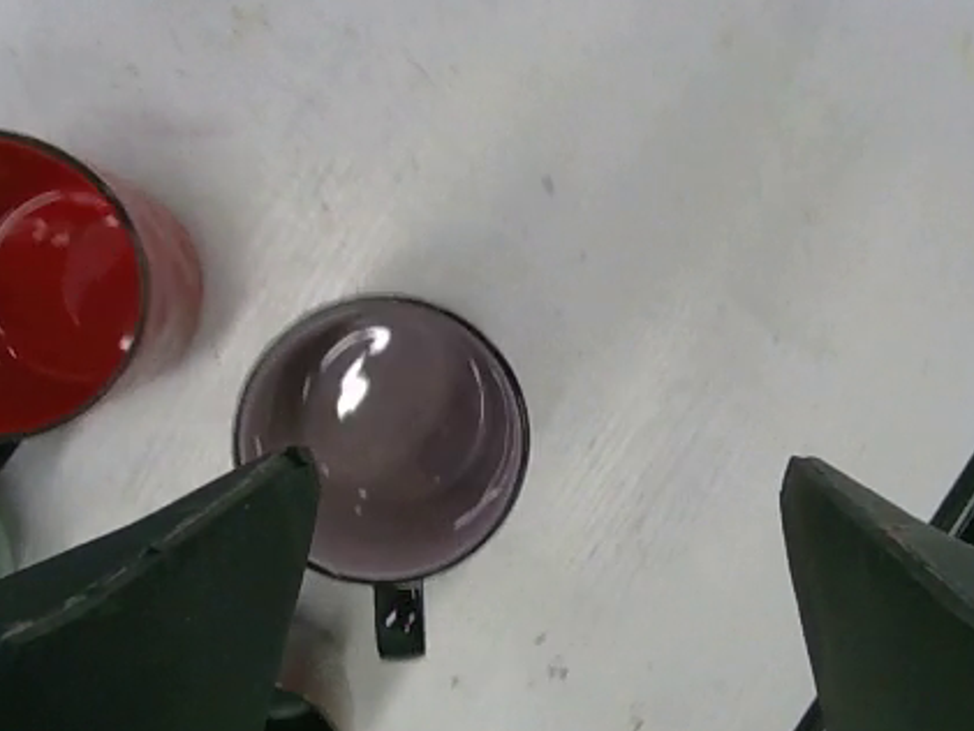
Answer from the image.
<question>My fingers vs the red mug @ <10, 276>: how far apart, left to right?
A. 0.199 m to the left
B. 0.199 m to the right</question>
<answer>A</answer>
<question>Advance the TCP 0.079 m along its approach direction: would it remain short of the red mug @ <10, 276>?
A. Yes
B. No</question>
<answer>A</answer>
